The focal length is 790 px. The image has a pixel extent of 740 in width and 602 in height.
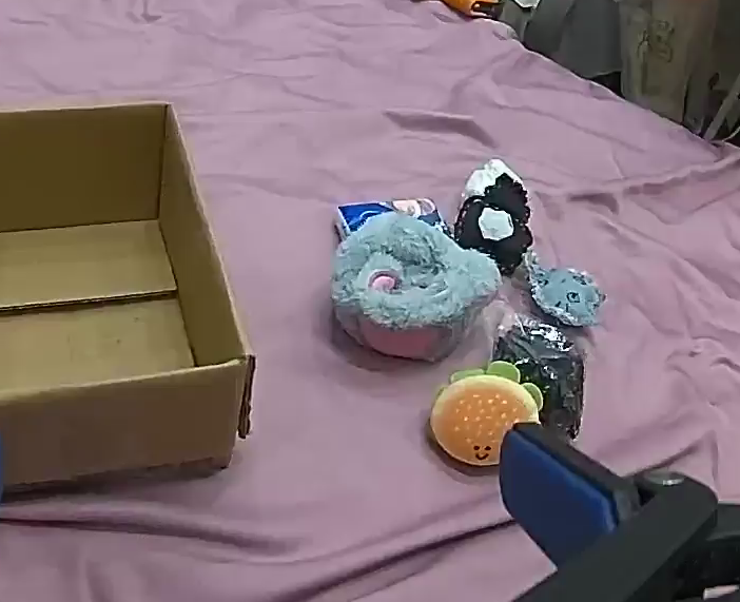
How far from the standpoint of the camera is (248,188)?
0.55 metres

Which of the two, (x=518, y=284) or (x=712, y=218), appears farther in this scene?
(x=712, y=218)

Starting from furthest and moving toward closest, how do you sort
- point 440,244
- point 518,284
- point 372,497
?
point 518,284
point 440,244
point 372,497

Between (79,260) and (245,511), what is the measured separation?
0.638ft

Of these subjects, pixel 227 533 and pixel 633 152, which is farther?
pixel 633 152

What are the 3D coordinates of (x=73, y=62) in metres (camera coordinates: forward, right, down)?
(0.598, -0.244, -0.197)

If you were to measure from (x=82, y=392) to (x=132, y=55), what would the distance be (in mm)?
409

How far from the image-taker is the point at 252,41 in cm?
68.1

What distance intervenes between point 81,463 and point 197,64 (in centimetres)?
40.2

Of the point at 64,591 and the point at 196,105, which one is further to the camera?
the point at 196,105

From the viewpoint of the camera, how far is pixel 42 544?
355 millimetres

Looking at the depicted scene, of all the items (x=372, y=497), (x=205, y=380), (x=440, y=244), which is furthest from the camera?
(x=440, y=244)

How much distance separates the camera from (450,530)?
1.293 ft

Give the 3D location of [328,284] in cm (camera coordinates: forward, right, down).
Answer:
(50.9, -2.7, -1.1)

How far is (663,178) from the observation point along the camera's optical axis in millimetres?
685

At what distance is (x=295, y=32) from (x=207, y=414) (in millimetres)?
470

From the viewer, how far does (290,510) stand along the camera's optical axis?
39.7 centimetres

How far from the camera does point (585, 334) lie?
1.762 ft

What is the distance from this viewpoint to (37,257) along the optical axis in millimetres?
462

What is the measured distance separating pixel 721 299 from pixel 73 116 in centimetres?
51.9

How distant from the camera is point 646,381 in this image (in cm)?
52.4

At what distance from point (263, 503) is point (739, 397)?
36.6 centimetres

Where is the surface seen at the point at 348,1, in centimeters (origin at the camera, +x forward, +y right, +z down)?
(77.5, -1.7, -30.9)
